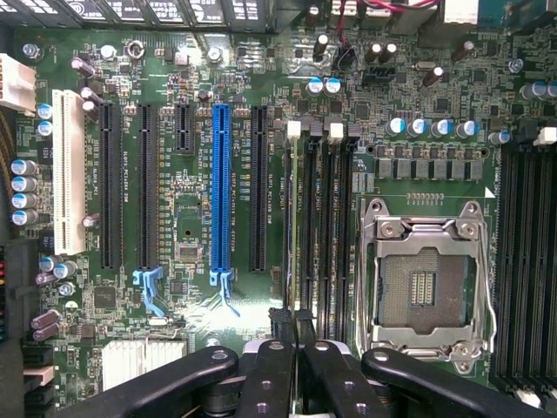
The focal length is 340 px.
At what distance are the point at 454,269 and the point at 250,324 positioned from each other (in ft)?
0.401

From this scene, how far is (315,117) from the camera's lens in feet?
0.633

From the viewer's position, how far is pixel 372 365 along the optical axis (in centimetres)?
9.5

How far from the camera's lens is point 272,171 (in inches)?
7.63

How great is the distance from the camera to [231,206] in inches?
7.63

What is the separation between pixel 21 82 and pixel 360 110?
0.181 metres

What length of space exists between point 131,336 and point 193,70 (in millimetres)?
155

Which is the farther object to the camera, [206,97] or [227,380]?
[206,97]

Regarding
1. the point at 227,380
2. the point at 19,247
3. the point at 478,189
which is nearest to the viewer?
the point at 227,380

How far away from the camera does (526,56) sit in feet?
0.639

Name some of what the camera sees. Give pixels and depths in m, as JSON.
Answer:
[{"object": "motherboard", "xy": [192, 226], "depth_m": 0.194}]

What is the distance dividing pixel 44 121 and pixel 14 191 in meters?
0.042

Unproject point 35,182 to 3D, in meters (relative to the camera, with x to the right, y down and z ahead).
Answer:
(-0.135, -0.017, 0.188)

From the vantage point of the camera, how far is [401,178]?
0.195 m

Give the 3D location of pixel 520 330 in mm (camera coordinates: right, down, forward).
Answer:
(143, 69, 199)

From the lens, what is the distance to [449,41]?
0.601 ft

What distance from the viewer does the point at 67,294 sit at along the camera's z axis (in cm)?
19.2

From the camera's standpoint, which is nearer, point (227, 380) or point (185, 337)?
point (227, 380)
